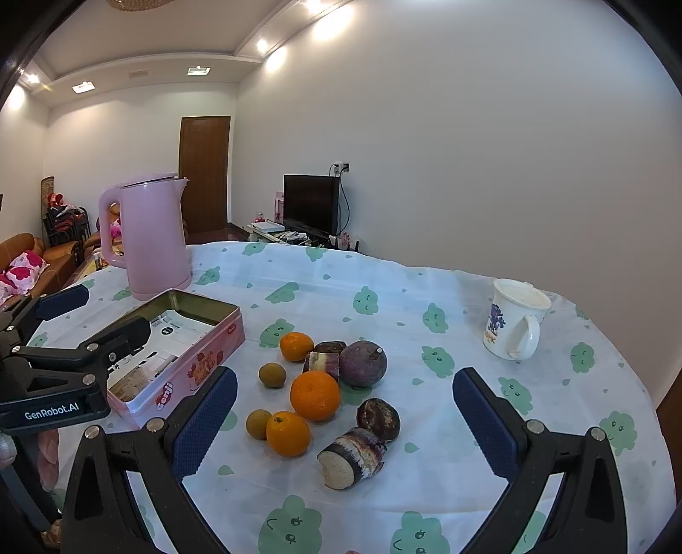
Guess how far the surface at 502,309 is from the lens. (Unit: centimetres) I'd say 31.5 centimetres.
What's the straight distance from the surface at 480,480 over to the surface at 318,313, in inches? roughly 12.7 inches
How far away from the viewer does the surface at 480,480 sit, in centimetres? 16.2 centimetres or so.
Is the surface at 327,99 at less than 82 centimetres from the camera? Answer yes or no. no
